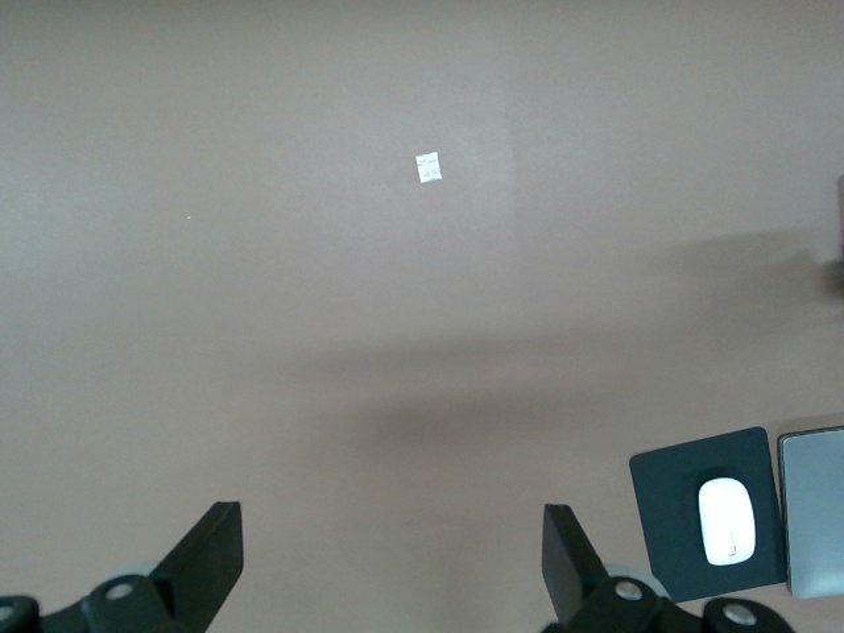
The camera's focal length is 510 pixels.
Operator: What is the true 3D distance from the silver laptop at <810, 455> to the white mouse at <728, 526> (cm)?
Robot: It comes to 12.5 cm.
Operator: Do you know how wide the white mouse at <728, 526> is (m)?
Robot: It measures about 0.060 m.
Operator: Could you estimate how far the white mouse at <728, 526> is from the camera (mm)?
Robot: About 599 mm from the camera.
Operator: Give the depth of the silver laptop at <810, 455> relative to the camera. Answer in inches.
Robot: I'd say 23.2 in.
